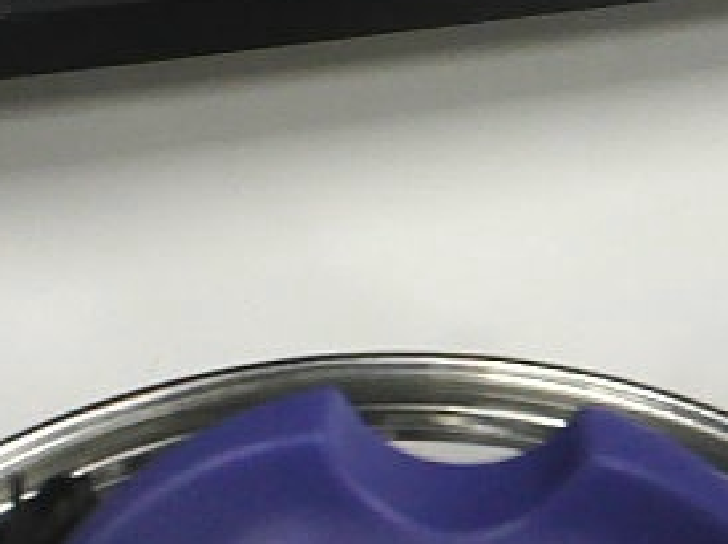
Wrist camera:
Is it the surface at (203,35) or the surface at (540,428) that's closer to the camera? Format: JSON
Answer:
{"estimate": "surface at (540,428)"}
Q: distance between the surface at (540,428) and the surface at (577,46)? (in cm) Format: JSON
Answer:
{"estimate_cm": 27.6}
Is it the surface at (474,269) or the surface at (551,486) that's closer to the camera? Format: JSON
Answer:
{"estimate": "surface at (551,486)"}
distance the surface at (407,115) and the surface at (474,269)
(in cm) Format: JSON
Answer:
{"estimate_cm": 6.4}
Give an estimate of the distance between the surface at (280,205) and the surface at (203,35). (in cm) Format: JSON
Answer:
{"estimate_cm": 10.5}
